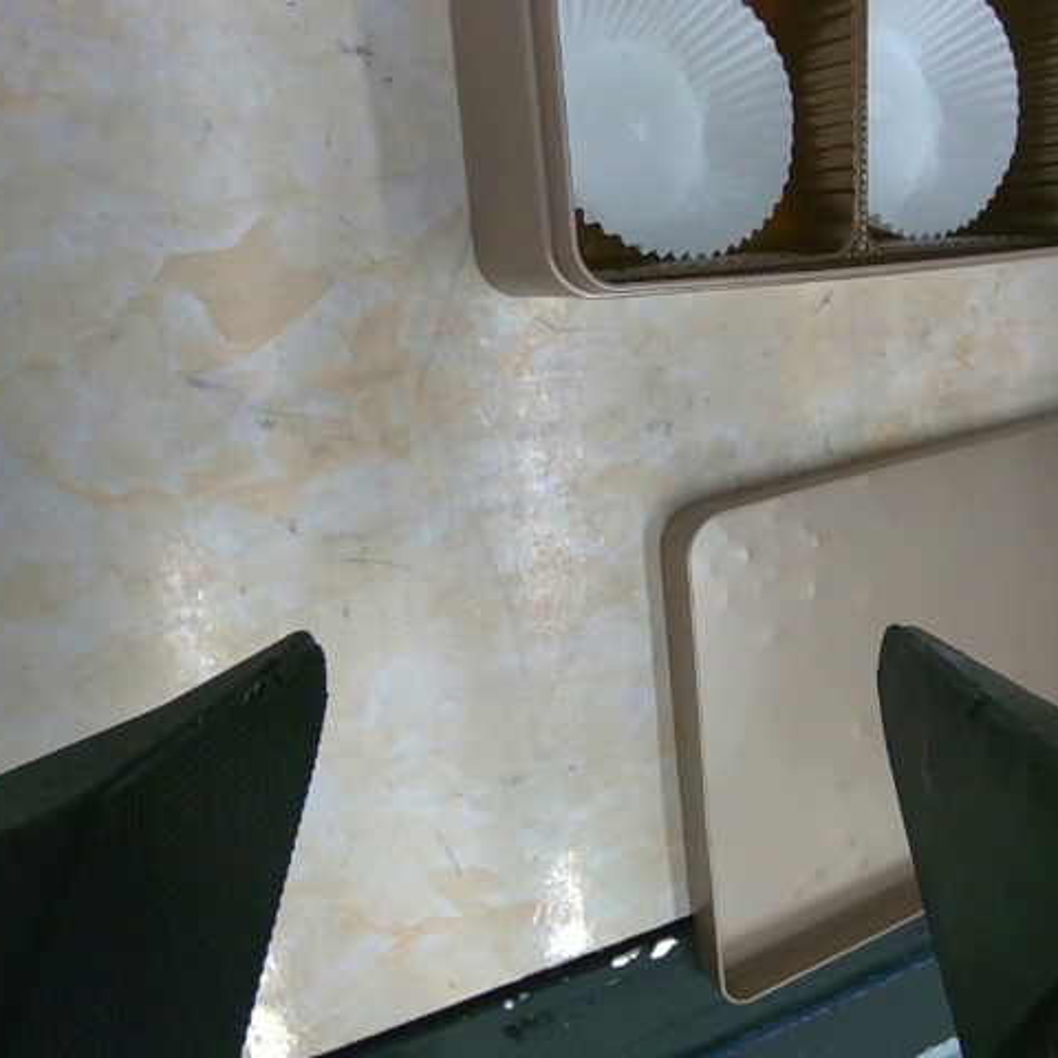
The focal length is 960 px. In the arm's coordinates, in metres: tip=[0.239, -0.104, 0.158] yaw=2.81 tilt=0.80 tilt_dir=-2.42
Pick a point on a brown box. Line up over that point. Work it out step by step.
Brown box: pixel (549, 254)
Going straight down, the gripper lands at: (373, 509)
Error right in the image: about 0.033 m
Error up in the image: about 0.069 m
Image right, in the arm's axes = (cos(yaw), sin(yaw)) = (cos(2.81), sin(2.81)) = (-0.946, 0.326)
Image up, in the arm's axes = (-sin(yaw), cos(yaw)) = (-0.326, -0.946)
Move = error right * image right + error up * image up = 0.033 * (-0.946, 0.326) + 0.069 * (-0.326, -0.946) = (-0.054, -0.055) m
New position = tip + move = (0.239, -0.104) + (-0.054, -0.055) = (0.185, -0.159) m
Length of the move = sqrt((-0.054)^2 + (-0.055)^2) = 0.077 m
Already lined up (within 0.02 m)? 0.077 >= 0.02, so no
